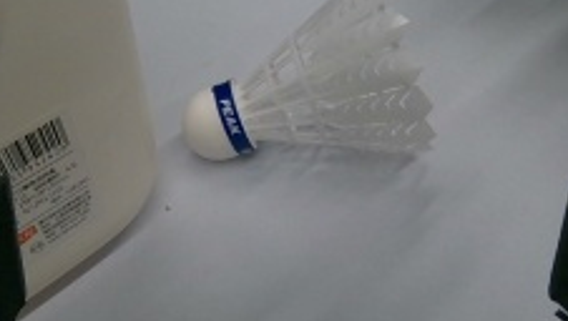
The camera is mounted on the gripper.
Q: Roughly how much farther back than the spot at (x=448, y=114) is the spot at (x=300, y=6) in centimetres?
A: about 5.2 cm
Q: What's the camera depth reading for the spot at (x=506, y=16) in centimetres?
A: about 25.6 cm
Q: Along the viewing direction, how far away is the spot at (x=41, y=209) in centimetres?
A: about 13.0 cm
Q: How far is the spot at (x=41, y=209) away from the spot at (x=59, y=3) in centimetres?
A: about 5.1 cm
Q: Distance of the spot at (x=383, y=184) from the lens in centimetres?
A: about 18.7 cm
